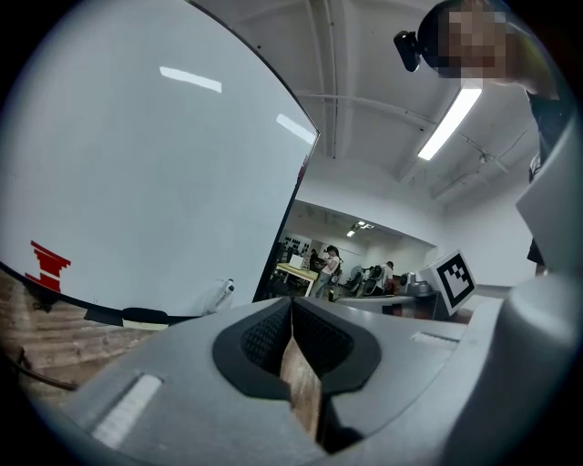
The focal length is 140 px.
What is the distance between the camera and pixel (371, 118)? 1.708 metres.
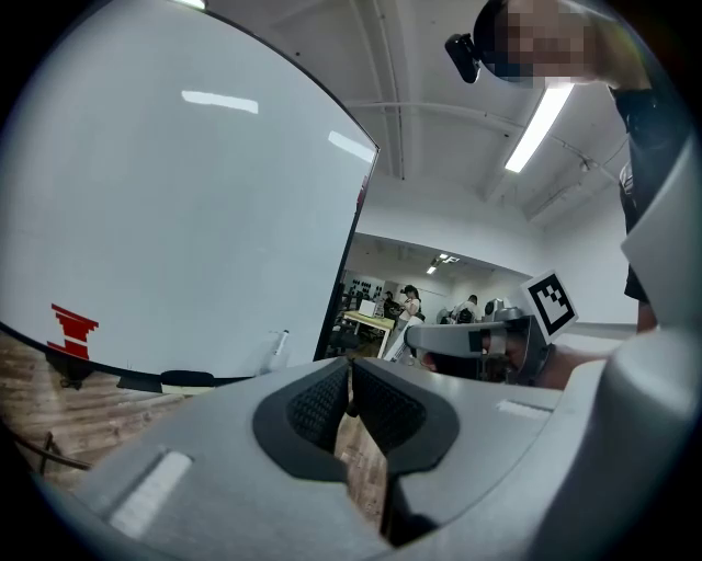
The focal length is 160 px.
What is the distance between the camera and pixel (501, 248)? 2.180 metres.
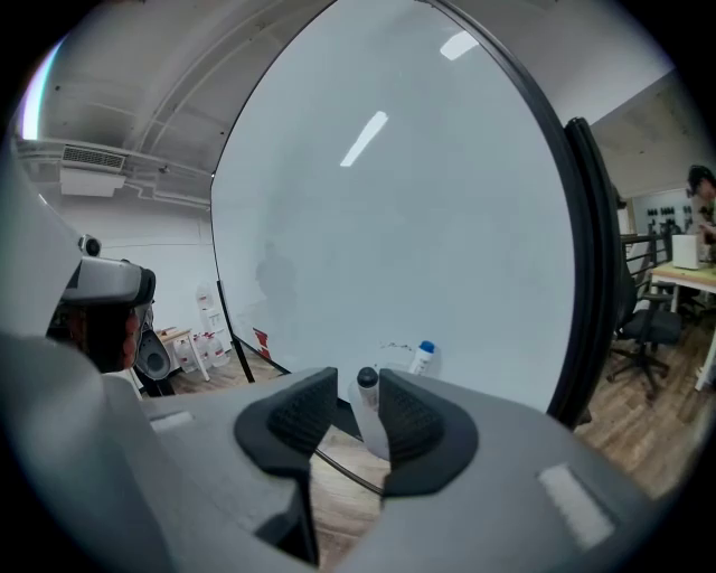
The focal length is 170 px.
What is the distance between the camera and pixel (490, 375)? 0.126 metres.
